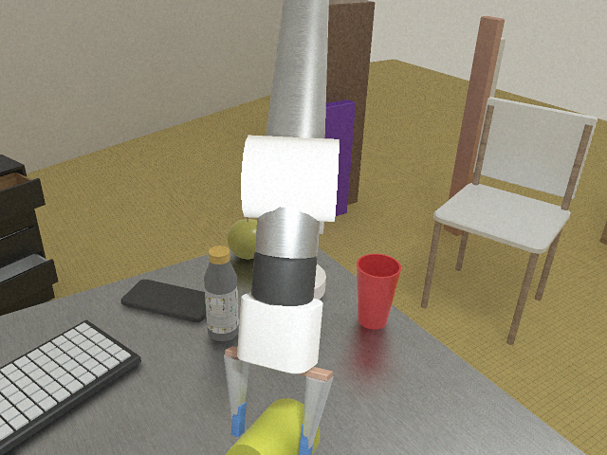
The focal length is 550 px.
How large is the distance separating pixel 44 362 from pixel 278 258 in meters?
0.453

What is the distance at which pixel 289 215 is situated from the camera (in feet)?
1.606

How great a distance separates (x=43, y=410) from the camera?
68.5 cm

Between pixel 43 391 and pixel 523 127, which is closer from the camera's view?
pixel 43 391

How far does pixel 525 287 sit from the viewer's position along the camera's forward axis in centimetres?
209.7

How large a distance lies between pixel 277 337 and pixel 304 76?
266 mm

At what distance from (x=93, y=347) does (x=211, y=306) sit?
6.99 inches

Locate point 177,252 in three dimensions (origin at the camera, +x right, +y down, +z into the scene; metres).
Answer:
(-0.634, 0.126, 2.761)

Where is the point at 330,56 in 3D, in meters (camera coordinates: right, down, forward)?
(0.134, -0.858, 2.761)

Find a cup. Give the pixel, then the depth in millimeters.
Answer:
[376, 288], 820 millimeters

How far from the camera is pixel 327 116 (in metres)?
2.807

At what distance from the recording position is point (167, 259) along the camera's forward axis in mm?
2704

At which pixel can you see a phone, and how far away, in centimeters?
(167, 300), 90.2 centimeters

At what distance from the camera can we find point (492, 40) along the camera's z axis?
98.58 inches

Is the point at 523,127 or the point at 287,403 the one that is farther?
the point at 523,127

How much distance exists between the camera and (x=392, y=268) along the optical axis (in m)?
0.860

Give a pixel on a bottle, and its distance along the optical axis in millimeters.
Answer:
(221, 296), 790 millimeters

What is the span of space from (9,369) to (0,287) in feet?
5.018

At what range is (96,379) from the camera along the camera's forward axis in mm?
734
